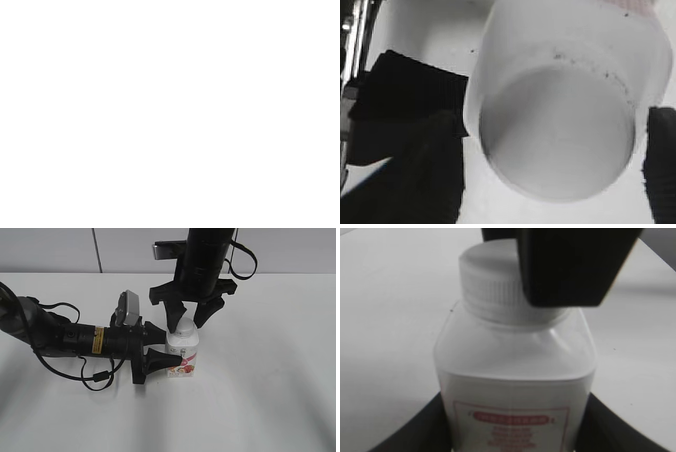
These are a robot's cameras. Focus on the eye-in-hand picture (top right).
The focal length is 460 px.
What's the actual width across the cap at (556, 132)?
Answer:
Measured across, the cap at (556, 132) comes to 0.038 meters.
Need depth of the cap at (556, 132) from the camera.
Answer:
In camera coordinates, the cap at (556, 132) has a depth of 0.109 meters.
